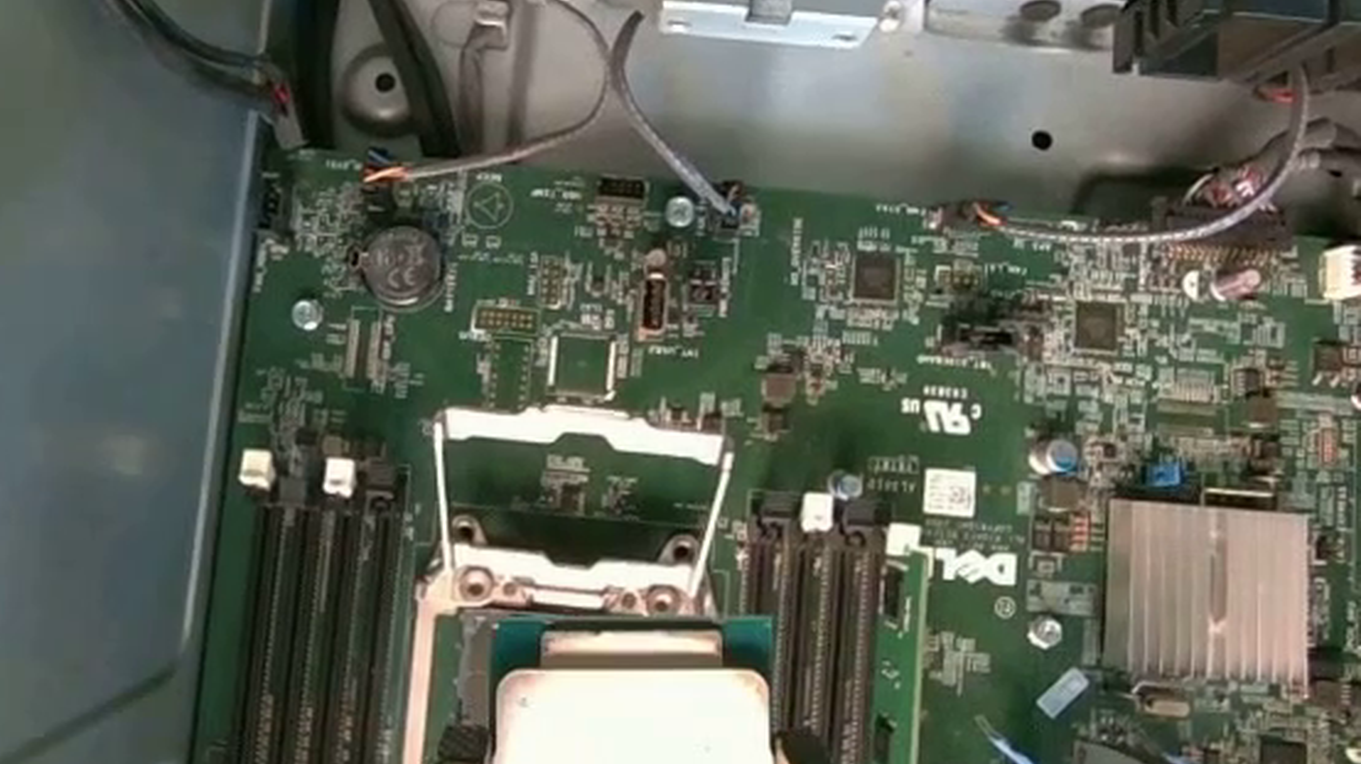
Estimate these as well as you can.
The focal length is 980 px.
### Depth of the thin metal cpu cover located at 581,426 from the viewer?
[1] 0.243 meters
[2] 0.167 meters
1

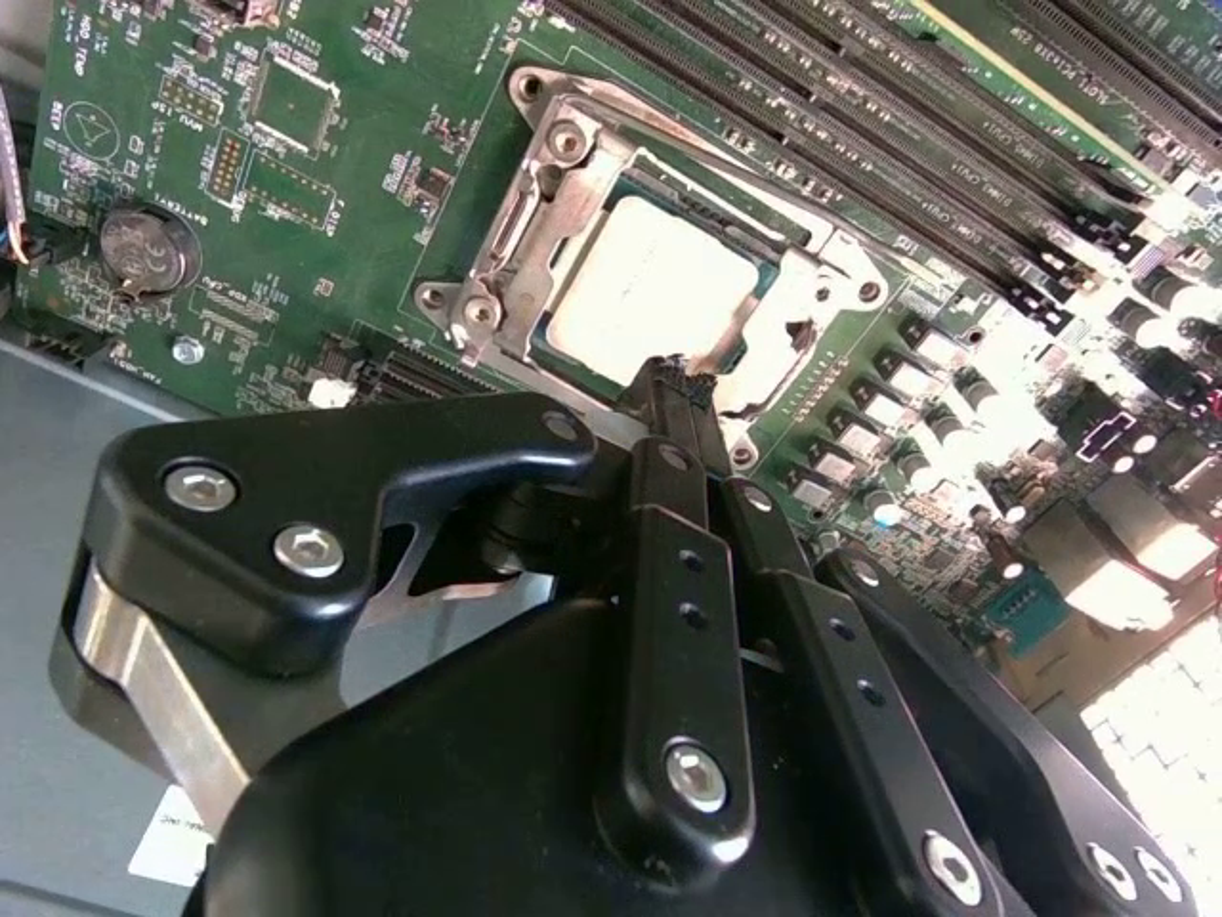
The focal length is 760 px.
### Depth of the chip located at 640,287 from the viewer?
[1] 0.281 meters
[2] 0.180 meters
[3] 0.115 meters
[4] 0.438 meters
2

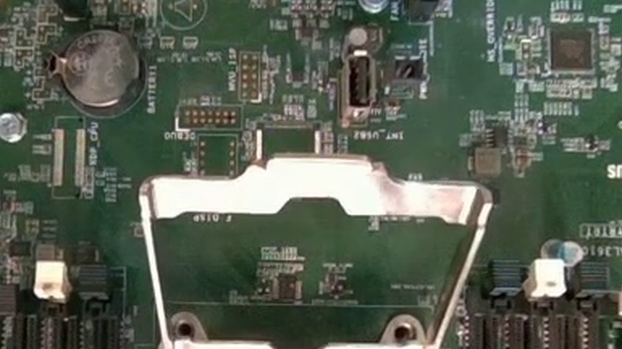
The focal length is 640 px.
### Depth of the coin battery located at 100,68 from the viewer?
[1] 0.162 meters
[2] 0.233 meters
1

